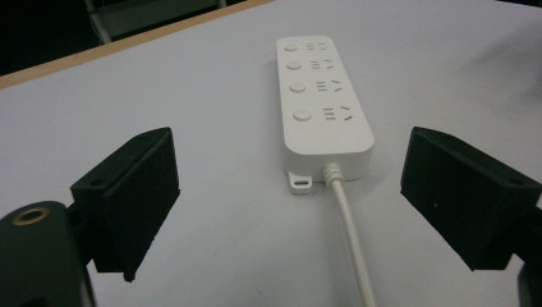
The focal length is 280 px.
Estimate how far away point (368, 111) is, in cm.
28.0
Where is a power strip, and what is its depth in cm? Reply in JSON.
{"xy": [327, 134], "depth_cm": 21.4}
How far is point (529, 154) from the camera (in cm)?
22.8
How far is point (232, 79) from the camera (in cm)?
33.8
